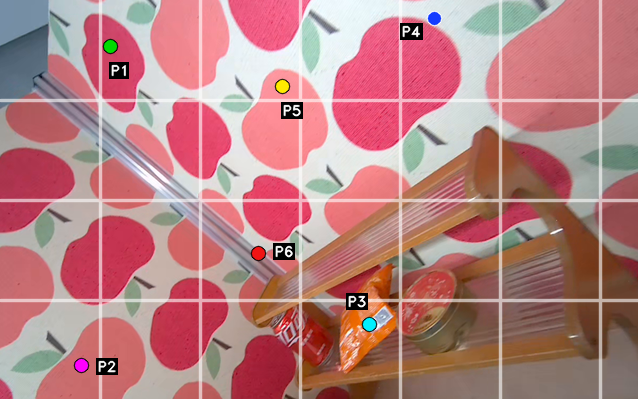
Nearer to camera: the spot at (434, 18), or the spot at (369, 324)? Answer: Closer: the spot at (434, 18)
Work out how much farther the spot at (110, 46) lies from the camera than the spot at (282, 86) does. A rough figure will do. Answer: The gap is 4 in.
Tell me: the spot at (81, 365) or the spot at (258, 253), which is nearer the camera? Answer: That's the spot at (81, 365).
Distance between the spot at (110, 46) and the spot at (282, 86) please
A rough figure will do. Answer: Roughly 15 in in a straight line.
